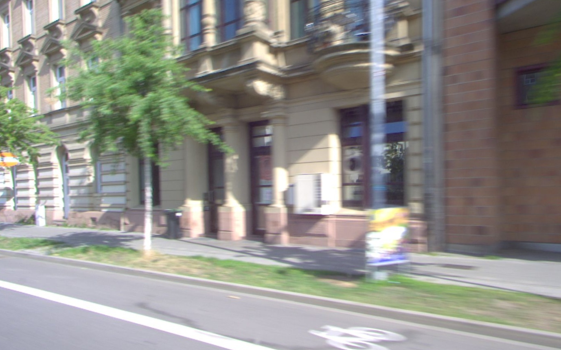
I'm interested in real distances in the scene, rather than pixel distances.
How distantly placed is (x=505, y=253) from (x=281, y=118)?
6466mm

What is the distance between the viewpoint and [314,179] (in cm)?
1027

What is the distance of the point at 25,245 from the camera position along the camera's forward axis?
512 inches

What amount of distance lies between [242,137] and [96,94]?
5079 millimetres

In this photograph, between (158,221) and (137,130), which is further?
(158,221)

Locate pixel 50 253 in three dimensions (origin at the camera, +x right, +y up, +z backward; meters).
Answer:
(-6.22, -2.07, -11.37)

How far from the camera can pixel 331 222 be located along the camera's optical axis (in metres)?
10.2

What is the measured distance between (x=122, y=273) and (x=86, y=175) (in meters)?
11.2

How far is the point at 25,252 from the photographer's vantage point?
39.3 ft

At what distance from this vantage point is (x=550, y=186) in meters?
8.20

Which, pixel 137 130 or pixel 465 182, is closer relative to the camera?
pixel 465 182

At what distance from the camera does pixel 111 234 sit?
15.2 metres

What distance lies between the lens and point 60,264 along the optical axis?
1031 centimetres

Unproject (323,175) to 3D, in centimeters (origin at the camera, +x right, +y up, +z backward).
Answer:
(109, 0, -1003)

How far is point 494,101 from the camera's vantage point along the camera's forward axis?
26.8ft

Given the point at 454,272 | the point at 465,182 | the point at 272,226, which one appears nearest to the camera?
the point at 454,272

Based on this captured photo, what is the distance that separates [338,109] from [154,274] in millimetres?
5919

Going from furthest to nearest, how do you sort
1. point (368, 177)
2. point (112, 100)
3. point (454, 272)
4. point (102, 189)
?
1. point (102, 189)
2. point (368, 177)
3. point (112, 100)
4. point (454, 272)

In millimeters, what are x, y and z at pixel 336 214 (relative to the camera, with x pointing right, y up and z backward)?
(1446, -970, -10212)

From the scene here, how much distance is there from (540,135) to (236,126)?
811cm

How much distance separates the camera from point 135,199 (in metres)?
16.2

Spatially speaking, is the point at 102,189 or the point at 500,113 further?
the point at 102,189

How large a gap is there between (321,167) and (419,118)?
282cm
